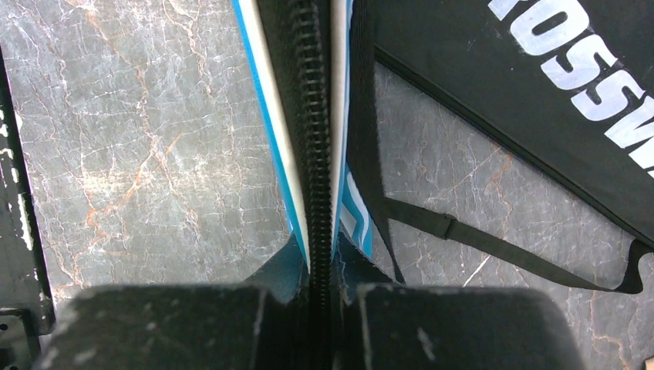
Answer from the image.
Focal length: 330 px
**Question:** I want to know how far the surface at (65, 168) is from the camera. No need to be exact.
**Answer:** 26 centimeters

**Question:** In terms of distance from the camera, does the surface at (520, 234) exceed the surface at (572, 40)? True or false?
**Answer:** true

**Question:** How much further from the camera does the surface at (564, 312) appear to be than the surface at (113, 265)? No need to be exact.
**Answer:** 7 centimeters

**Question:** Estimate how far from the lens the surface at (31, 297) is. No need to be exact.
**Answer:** 28 centimeters

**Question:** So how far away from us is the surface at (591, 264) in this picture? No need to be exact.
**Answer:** 34 centimeters

